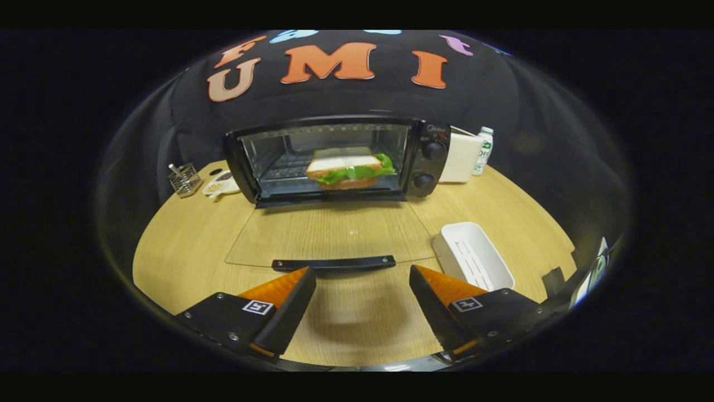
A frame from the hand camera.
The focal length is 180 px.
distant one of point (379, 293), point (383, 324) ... point (379, 293)
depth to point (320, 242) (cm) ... 28.2
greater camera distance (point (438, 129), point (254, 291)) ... point (438, 129)
